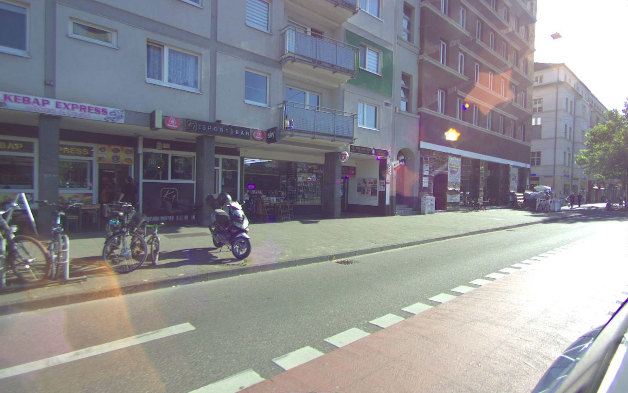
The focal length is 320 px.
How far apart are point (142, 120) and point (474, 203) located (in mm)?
22191

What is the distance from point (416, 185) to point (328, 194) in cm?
683

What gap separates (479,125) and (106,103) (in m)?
24.4

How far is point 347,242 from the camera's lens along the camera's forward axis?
9.06 m

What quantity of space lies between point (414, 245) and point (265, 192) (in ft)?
27.0

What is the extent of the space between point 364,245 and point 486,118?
2193 centimetres

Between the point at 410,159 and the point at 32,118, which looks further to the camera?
the point at 410,159

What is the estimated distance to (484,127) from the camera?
2529cm

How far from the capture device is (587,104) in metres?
45.7

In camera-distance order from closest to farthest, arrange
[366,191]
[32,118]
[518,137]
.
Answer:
[32,118] < [366,191] < [518,137]

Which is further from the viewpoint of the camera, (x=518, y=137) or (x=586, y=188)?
(x=586, y=188)

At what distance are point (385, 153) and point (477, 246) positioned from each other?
28.4ft

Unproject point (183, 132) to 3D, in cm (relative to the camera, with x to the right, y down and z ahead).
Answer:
(-452, -206, 1157)

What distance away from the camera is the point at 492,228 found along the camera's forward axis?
14026 millimetres

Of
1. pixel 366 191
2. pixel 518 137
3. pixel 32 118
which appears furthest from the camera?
pixel 518 137

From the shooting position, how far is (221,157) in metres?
16.4

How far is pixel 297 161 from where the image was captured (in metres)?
16.9

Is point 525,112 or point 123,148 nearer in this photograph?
point 123,148

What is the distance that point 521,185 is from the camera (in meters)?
31.8

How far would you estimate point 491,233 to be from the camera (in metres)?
12.6

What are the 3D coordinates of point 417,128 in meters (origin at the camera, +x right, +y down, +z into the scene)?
(6.47, -3.72, 19.57)

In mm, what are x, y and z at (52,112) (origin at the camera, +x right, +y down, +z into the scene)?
(-6786, -2038, 8577)

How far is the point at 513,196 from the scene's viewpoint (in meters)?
29.6
